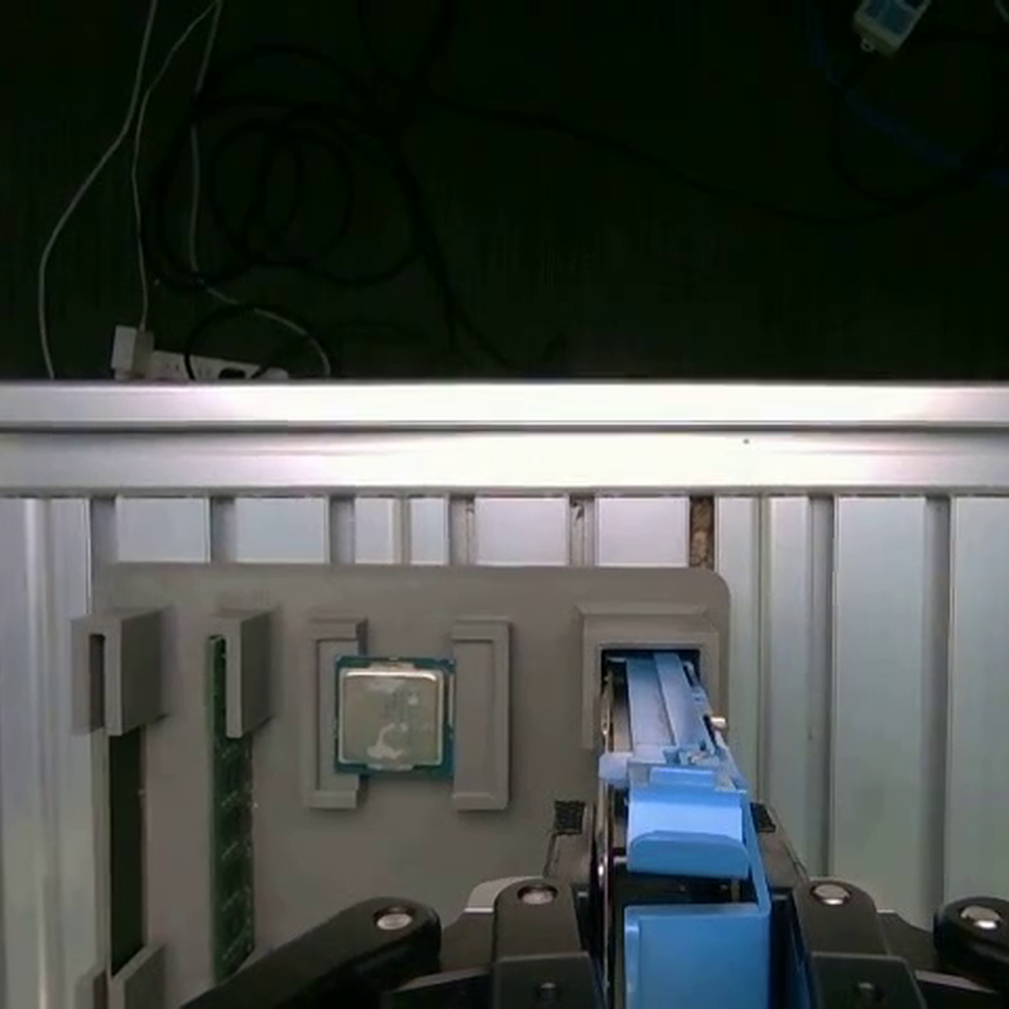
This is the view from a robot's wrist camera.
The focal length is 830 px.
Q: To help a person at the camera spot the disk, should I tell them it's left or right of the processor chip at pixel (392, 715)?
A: Right
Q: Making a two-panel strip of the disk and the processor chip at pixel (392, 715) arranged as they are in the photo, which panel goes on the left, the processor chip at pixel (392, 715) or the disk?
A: The processor chip
